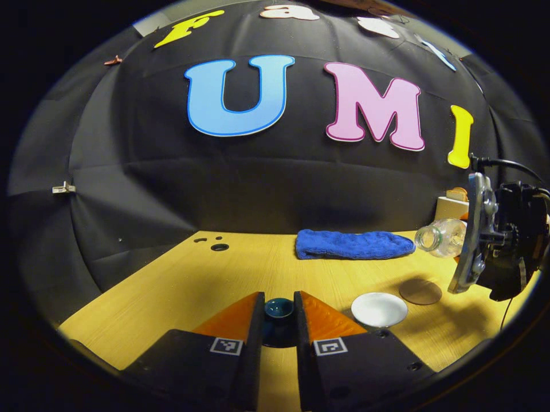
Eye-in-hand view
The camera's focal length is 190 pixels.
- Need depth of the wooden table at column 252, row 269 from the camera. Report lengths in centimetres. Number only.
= 41.0
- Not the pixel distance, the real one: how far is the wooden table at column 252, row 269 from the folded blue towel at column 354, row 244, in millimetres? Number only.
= 309
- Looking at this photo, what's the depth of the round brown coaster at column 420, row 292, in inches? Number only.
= 9.2
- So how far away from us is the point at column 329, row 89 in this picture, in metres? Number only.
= 0.411
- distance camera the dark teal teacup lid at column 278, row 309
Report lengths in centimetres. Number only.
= 11.5
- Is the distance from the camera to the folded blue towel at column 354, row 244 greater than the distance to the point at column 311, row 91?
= yes
